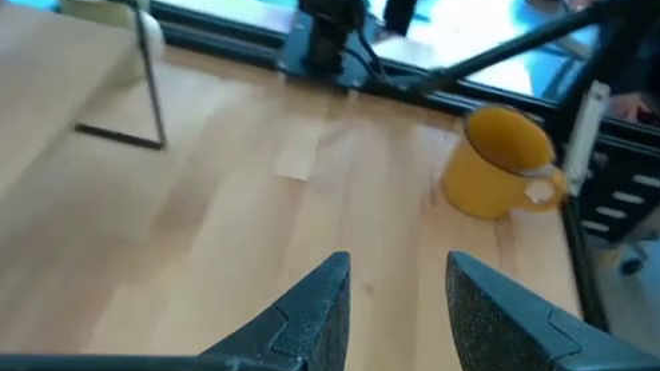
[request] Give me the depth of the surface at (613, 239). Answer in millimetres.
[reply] 768 mm
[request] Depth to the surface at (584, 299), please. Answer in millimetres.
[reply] 475 mm
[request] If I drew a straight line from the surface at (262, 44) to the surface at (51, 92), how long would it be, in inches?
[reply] 14.6 in
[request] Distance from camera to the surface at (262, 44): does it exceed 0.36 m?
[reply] yep
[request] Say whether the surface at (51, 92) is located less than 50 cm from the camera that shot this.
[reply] yep
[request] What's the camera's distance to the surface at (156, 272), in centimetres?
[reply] 42.3 cm
